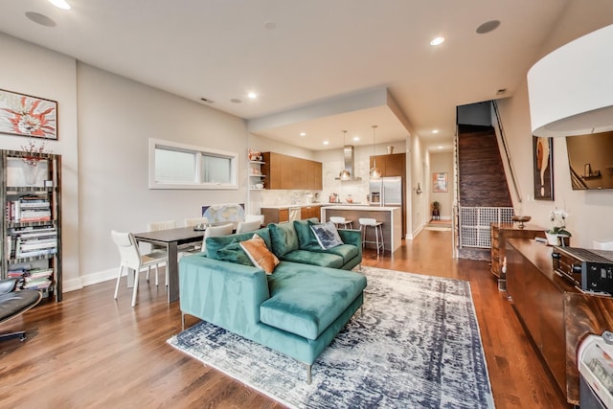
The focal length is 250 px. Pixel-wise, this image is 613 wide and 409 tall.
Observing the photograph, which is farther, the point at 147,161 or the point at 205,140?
the point at 205,140

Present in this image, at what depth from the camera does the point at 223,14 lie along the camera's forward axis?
8.69 feet

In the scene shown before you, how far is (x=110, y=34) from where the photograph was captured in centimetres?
296

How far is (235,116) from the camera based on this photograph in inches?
238

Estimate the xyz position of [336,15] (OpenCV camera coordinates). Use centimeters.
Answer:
(32, -199, 266)

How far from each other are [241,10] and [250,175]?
4.16 m

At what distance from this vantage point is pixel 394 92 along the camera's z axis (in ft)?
15.3

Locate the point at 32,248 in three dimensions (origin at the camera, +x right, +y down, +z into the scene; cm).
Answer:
(-316, 51, 290)

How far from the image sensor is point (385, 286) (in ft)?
11.2

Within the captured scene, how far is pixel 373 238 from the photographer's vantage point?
5789mm

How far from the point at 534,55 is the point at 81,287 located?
7.02m

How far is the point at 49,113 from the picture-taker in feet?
10.7

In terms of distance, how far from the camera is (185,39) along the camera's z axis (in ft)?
10.1

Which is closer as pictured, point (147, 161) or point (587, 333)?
point (587, 333)

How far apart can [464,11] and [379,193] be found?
5331 millimetres

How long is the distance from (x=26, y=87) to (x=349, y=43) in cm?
405

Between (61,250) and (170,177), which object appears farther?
(170,177)

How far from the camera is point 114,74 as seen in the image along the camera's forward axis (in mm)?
3938

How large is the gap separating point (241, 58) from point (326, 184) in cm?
590

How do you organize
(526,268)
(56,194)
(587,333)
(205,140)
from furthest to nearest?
1. (205,140)
2. (56,194)
3. (526,268)
4. (587,333)

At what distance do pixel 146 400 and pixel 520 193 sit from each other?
576 centimetres

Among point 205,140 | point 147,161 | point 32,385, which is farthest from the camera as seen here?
point 205,140

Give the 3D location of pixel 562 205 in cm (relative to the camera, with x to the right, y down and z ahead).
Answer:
(286, 1, 282)
